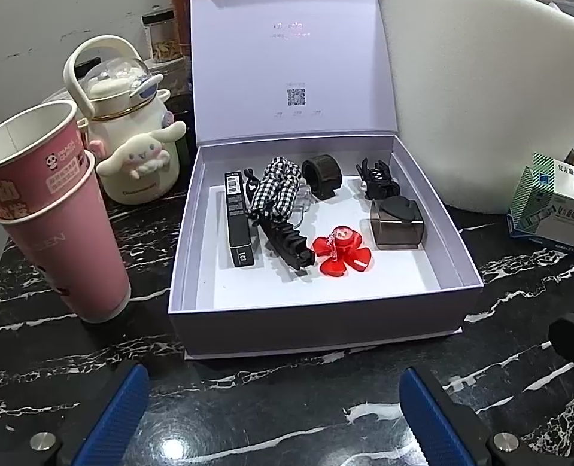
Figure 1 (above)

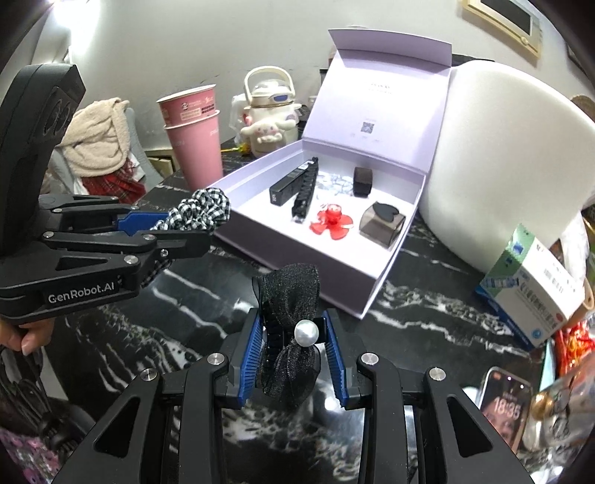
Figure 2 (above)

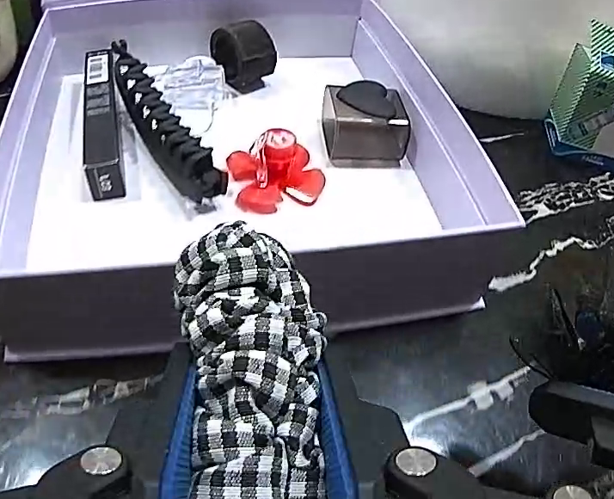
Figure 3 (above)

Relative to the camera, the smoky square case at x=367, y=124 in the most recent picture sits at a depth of 0.280 m.
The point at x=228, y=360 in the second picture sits 0.075 m from the camera.
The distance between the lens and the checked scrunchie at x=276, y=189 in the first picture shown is 0.332 m.
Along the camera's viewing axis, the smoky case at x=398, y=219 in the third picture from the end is 0.324 m out.
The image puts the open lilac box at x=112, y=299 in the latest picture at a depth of 0.184 m.
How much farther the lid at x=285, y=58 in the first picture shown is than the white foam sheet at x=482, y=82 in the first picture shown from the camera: 0.075 m.
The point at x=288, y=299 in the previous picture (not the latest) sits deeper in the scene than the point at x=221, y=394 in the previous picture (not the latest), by 0.035 m.
